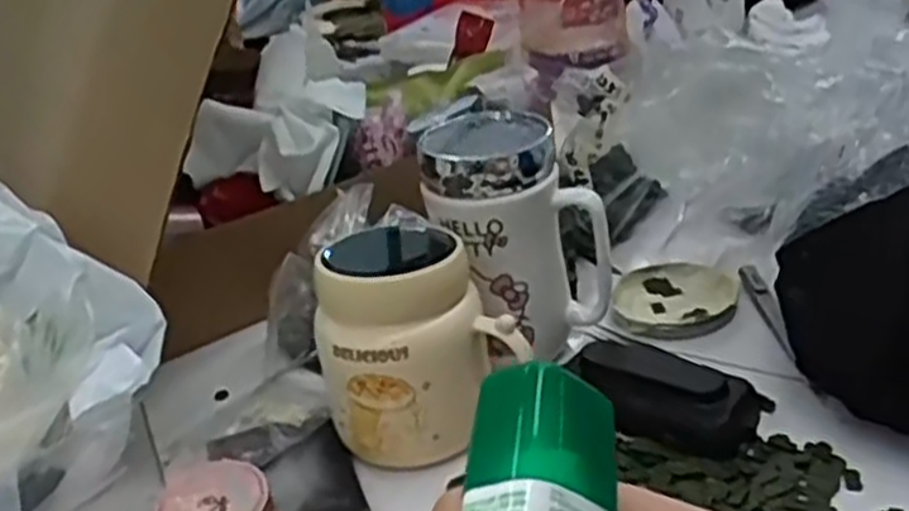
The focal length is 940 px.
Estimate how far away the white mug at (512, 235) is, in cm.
53.8
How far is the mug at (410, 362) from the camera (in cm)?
48.6
